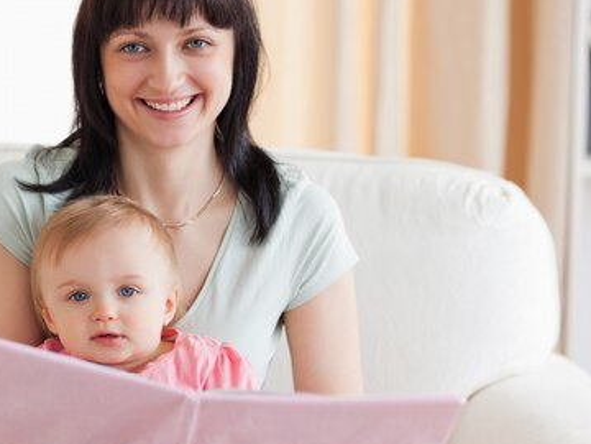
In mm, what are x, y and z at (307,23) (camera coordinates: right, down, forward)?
(25, -410, 2988)

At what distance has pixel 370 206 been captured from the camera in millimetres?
2166

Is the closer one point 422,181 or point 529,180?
point 422,181

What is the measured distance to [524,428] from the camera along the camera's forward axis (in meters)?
1.89

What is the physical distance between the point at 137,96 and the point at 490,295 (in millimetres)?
684

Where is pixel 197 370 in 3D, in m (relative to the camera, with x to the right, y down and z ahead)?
(-0.11, 0.17, 1.63)

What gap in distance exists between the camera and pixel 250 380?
1690mm

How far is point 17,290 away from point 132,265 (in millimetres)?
250

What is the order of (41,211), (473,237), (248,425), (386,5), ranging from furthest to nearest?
(386,5)
(473,237)
(41,211)
(248,425)

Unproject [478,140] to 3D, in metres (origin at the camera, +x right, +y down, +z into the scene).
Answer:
(0.37, -0.17, 2.96)

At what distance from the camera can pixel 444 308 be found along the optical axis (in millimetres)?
2125

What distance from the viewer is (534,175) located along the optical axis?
2951 mm

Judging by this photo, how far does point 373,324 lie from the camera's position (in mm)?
2109

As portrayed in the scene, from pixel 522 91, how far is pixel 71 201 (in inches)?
58.8

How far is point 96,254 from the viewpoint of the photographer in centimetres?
157

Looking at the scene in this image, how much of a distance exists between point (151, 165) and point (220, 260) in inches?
6.0

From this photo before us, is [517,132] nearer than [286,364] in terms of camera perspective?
No

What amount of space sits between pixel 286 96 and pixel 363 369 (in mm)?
1027

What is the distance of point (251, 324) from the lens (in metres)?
1.82

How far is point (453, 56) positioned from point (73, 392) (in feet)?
6.06

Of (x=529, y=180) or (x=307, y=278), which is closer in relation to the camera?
(x=307, y=278)

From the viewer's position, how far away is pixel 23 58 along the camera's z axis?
2.97 metres

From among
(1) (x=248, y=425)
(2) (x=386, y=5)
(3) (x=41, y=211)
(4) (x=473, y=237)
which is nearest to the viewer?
(1) (x=248, y=425)
